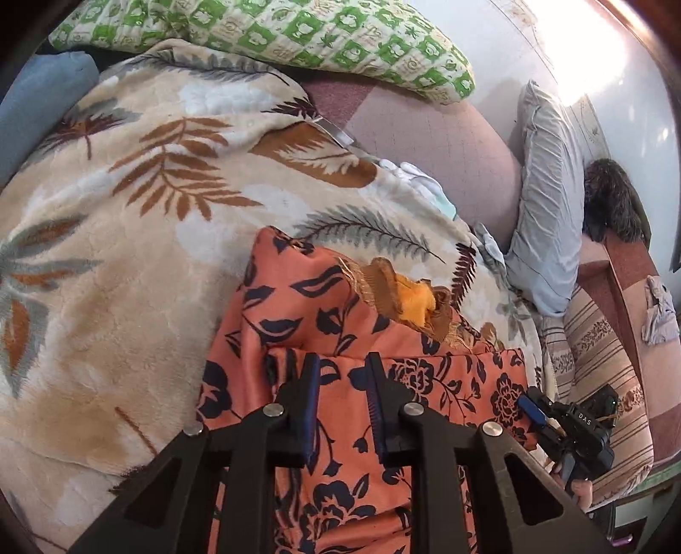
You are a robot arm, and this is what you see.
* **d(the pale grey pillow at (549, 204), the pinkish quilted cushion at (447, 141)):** 11 inches
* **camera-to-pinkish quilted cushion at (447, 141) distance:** 15 inches
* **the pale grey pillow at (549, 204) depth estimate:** 16 inches
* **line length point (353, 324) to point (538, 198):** 21 inches
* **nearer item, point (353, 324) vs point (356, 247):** point (353, 324)
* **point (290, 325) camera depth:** 6 inches
